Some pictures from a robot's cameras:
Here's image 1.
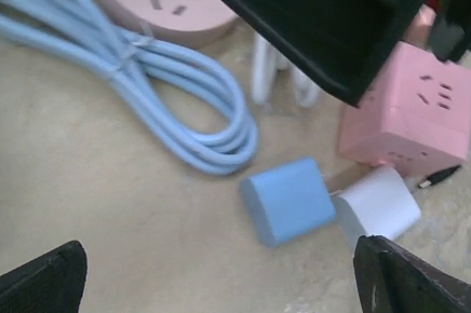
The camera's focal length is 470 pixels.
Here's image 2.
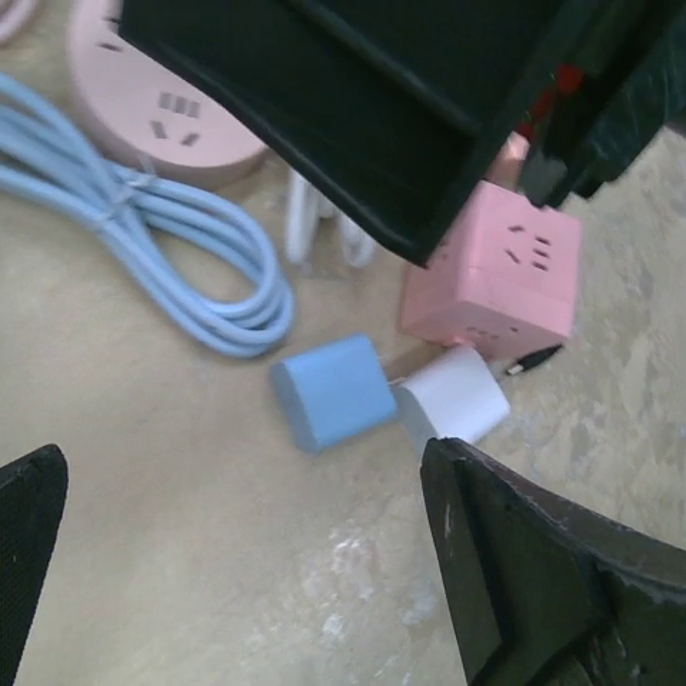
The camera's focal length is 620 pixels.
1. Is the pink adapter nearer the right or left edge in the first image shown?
right
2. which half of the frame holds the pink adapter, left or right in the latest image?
right
